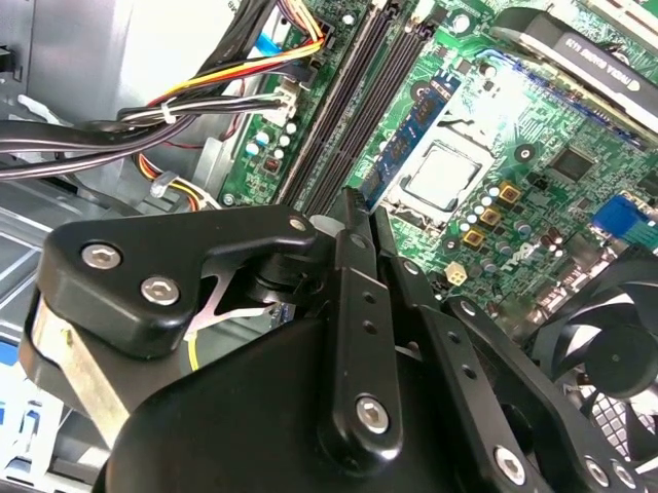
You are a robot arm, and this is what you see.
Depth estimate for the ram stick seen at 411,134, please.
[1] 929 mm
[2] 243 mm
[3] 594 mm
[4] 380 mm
2
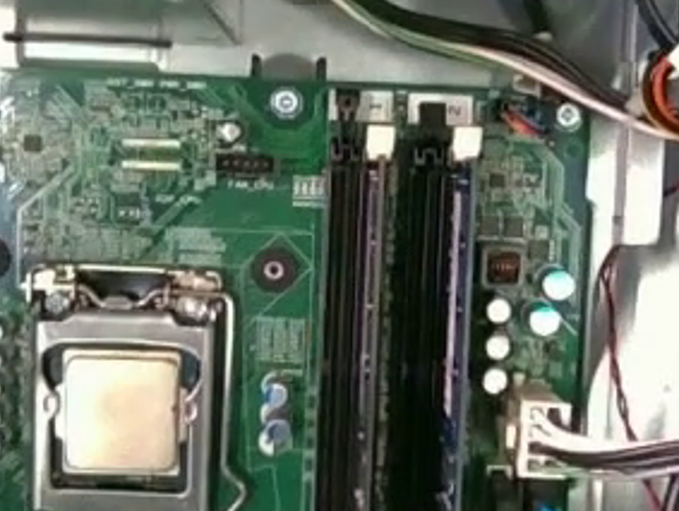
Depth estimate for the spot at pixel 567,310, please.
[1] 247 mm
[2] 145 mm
1
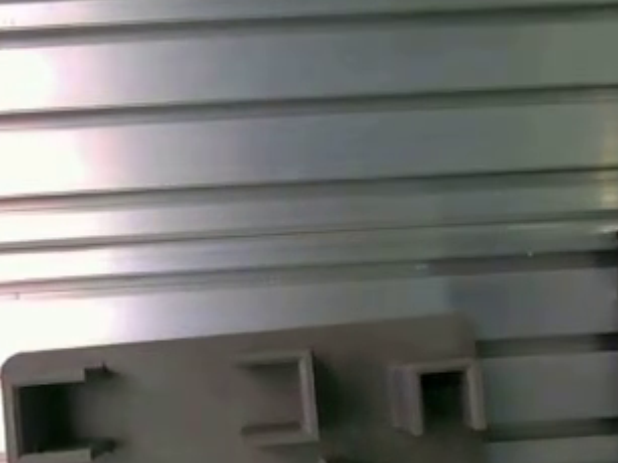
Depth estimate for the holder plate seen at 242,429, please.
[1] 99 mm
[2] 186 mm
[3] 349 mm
3
